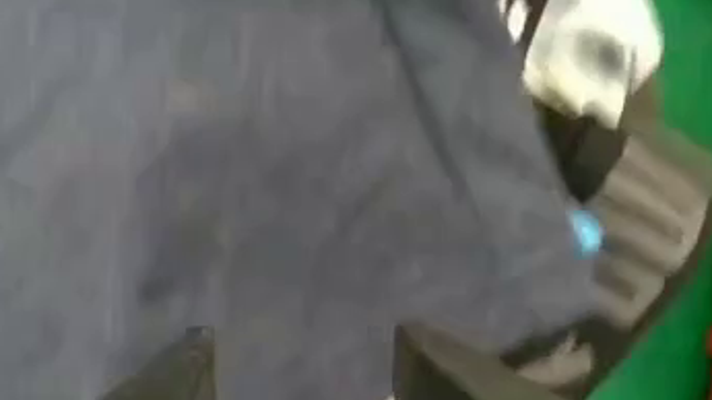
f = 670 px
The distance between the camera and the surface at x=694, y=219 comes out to 174 millimeters.
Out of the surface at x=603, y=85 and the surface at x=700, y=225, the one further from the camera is the surface at x=603, y=85.
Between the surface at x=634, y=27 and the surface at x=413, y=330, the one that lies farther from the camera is the surface at x=634, y=27.
